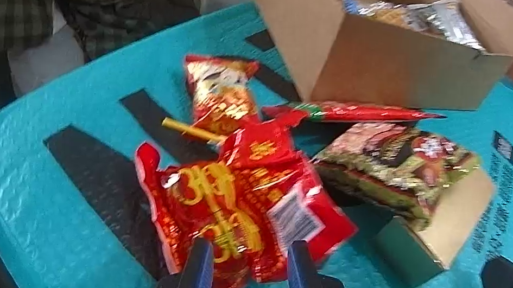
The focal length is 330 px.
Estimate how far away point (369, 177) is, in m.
0.17
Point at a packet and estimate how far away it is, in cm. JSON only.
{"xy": [400, 168], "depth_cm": 15.8}
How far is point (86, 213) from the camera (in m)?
0.16
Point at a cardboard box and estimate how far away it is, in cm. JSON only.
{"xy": [336, 55], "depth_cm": 21.3}
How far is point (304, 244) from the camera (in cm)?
11.4
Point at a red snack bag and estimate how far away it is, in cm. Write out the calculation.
Location: (225, 107)
Edges: (191, 95), (251, 94)
Span in pixels = sqrt((251 - 191)**2 + (95 - 94)**2) = 60 px
Real span ~ 3.8 cm
Depth = focal length * real span / span in pixels = 330 * 3.8 / 60 = 20.9 cm
